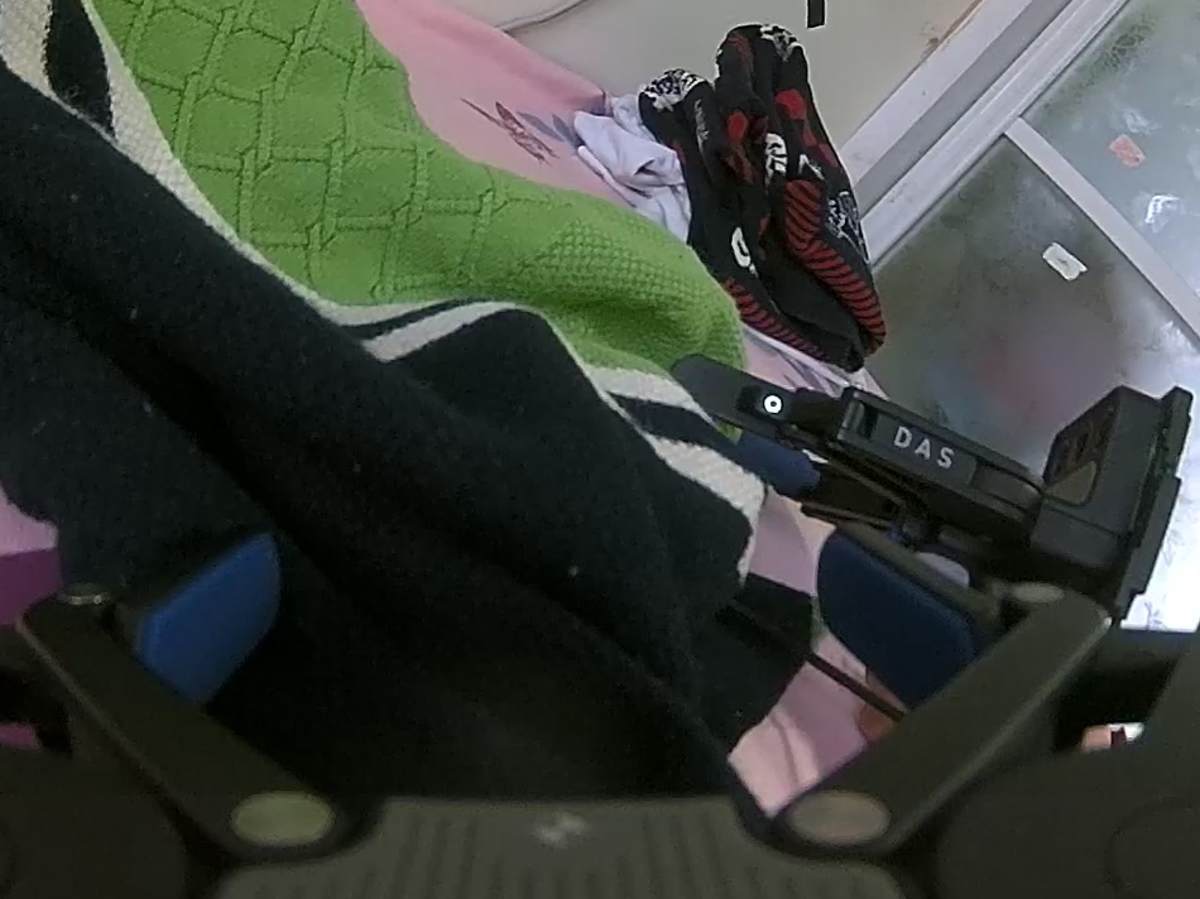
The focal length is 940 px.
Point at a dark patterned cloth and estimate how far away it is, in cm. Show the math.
Location: (777, 234)
Edges: (717, 71), (825, 360)
Apparent span = √((825 - 717)² + (360 - 71)²) = 309 px
True span ≈ 19.1 cm
Depth = focal length × true span / apparent span = 940 × 19.1 / 309 = 58.1 cm
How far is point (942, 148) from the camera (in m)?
0.797
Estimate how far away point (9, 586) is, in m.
0.140
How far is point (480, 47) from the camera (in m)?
0.603
